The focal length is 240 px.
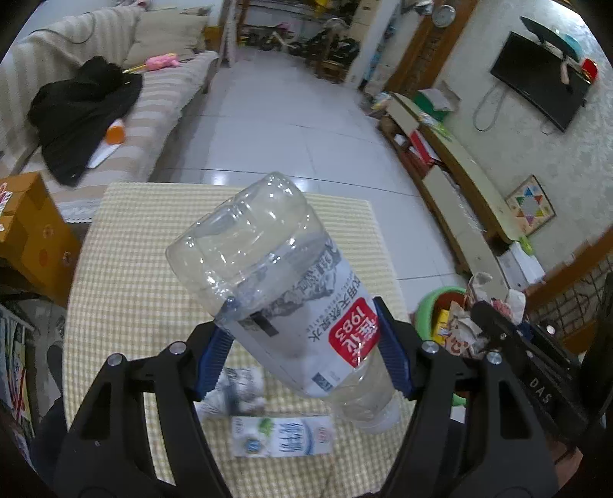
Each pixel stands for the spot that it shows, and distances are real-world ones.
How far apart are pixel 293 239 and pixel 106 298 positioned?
0.32 metres

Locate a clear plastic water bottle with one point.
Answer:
[276,276]

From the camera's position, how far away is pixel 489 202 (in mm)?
996

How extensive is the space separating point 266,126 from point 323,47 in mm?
2042

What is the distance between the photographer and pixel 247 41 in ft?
9.62

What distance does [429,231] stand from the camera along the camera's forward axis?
129.7cm

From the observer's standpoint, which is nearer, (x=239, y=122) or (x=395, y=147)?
(x=239, y=122)

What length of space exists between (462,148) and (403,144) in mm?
486

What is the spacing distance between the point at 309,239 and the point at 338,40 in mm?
3270

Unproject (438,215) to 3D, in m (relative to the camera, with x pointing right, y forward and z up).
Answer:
(0.853, 1.339, 0.164)

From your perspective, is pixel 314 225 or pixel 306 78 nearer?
pixel 314 225

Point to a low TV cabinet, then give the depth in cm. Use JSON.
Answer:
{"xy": [452, 169], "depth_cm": 120.1}

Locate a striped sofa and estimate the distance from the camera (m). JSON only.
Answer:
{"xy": [161, 111], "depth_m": 0.608}

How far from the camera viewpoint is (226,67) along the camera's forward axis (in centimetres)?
205.3

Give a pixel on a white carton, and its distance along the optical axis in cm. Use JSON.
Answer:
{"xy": [284, 437], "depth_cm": 18.7}

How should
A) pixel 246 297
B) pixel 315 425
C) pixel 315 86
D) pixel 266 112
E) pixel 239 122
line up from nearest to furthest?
1. pixel 246 297
2. pixel 315 425
3. pixel 239 122
4. pixel 266 112
5. pixel 315 86

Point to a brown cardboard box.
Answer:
(31, 230)

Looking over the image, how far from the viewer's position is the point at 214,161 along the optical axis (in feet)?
3.59

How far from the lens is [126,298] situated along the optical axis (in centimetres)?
24.6

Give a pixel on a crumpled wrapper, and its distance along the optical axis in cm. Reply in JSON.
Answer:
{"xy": [238, 387], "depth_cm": 19.7}

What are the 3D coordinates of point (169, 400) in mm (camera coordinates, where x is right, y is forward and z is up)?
(-39, 48, -46)

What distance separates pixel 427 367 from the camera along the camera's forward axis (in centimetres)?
6.7

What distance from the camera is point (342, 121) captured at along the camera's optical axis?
182.7 cm
